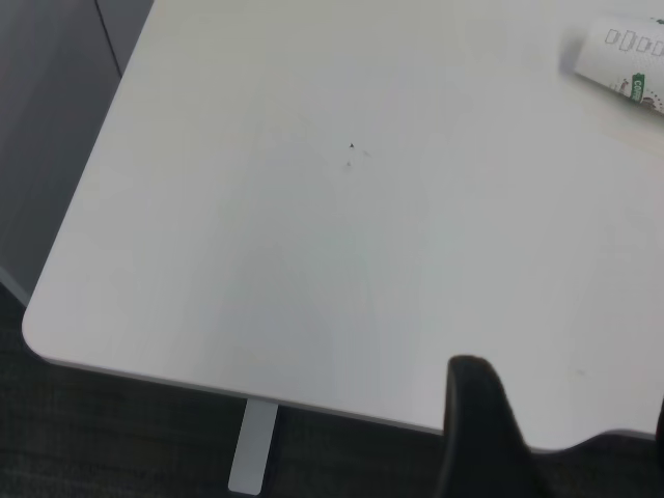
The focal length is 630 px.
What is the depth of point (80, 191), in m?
0.545
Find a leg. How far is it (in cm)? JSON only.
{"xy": [252, 447], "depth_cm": 111.4}
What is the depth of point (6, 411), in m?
1.155
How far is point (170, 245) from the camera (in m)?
0.524
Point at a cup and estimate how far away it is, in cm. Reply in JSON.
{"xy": [624, 71], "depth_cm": 58.3}
